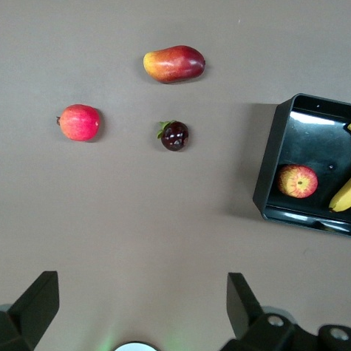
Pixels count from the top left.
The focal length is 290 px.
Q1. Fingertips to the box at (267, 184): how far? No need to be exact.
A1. Approximately 44 cm.

